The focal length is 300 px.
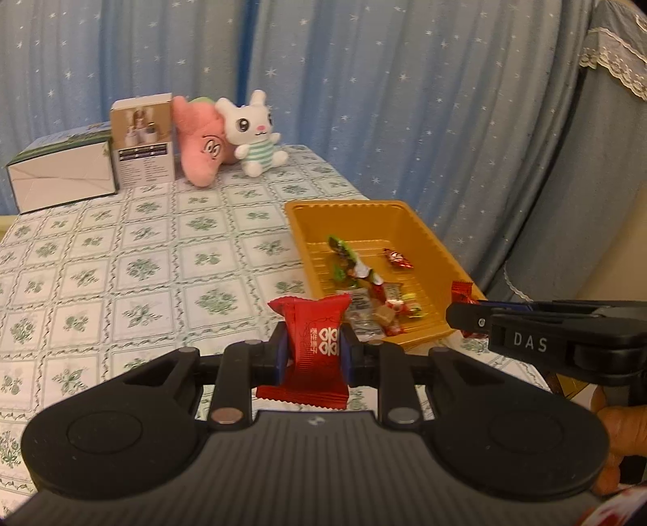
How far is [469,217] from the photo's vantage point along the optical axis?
113.8cm

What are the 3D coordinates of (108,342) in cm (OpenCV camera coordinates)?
(-24.5, 10.4, 28.8)

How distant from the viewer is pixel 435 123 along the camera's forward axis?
92.6cm

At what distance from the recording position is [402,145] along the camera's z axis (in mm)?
934

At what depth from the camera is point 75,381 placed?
237mm

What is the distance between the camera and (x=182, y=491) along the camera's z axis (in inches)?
1.42

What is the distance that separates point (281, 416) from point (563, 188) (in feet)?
4.02

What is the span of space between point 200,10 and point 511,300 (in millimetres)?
1517

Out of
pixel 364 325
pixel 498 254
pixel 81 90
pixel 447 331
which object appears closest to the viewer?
pixel 447 331

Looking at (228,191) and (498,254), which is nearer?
(228,191)

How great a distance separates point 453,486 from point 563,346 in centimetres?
8.3

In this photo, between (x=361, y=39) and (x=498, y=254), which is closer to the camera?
(x=361, y=39)

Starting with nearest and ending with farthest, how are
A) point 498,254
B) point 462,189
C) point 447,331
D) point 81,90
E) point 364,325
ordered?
point 447,331
point 364,325
point 81,90
point 462,189
point 498,254

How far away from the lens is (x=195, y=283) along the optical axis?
1.266 feet

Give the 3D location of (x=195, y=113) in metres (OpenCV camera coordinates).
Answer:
(-0.255, -0.302, 0.559)

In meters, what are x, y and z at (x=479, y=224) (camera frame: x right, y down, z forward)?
(0.683, -0.131, 1.127)

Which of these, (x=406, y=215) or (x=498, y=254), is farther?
(x=498, y=254)

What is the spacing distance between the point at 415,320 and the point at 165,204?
0.48 m

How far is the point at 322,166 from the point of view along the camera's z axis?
2.422 feet

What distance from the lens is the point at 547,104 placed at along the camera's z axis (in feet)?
2.61

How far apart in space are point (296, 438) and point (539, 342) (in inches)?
4.24

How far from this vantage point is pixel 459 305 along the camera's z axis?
186 mm

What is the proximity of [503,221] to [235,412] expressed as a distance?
1.39 m
